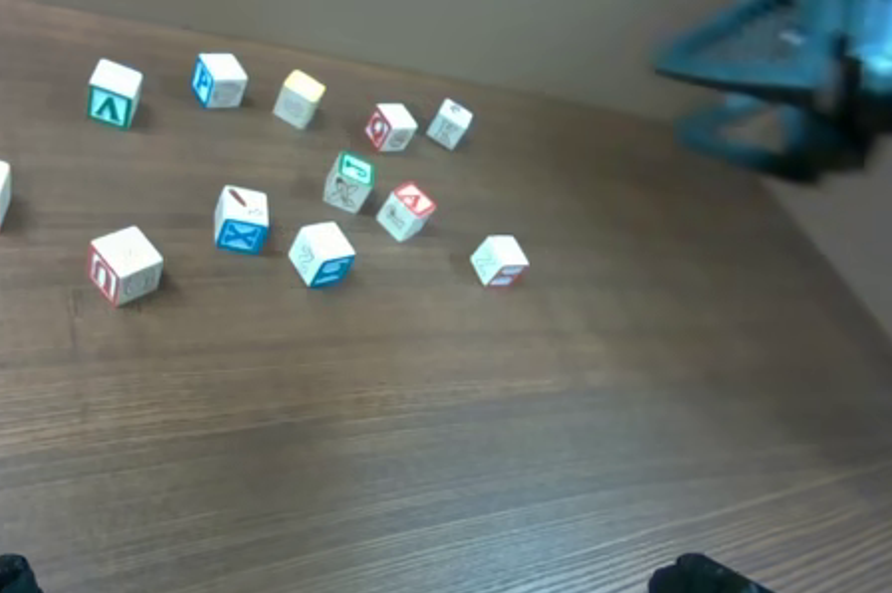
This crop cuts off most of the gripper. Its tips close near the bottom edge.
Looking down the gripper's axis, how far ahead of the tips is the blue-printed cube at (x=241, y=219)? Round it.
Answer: Around 35 centimetres to go.
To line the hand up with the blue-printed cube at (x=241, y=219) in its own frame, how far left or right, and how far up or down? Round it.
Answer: You'd move 7 centimetres to the left and 3 centimetres down.
